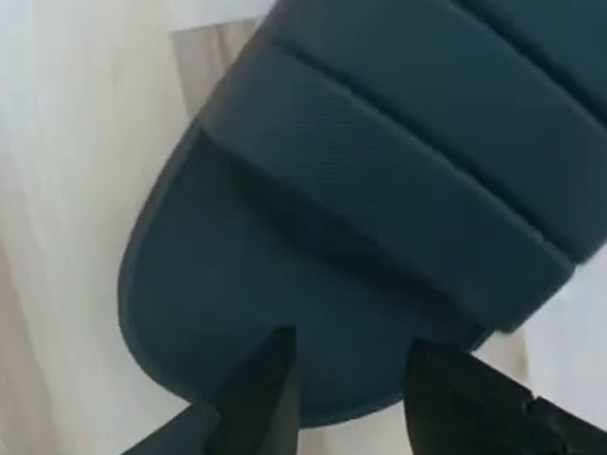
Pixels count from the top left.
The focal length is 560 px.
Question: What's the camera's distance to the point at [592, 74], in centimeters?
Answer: Somewhere near 10.2 cm.

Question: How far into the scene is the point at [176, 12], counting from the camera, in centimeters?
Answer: Estimated at 14.8 cm.

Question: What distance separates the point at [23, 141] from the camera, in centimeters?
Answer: The point at [23, 141] sits about 14.6 cm away.

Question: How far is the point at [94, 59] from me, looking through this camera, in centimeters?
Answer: About 14.6 cm.

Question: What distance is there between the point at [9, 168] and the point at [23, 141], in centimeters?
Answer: Just about 0.8 cm.

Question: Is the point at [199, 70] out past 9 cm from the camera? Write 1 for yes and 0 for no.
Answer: 1

